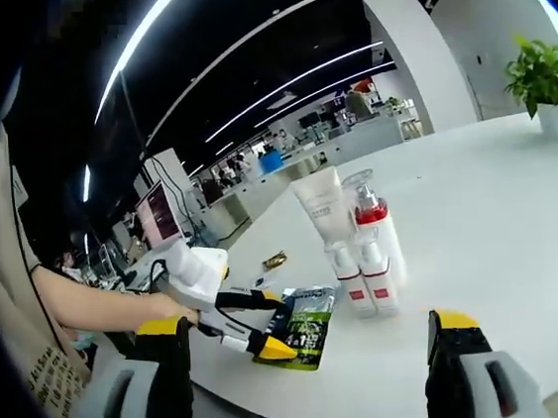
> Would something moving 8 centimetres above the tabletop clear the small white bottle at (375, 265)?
No
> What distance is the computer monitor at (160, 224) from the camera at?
66.4 centimetres
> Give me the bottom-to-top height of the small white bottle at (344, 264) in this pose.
11.8 centimetres
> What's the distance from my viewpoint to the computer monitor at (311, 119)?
490.9 centimetres
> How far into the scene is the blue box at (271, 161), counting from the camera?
292.9 centimetres
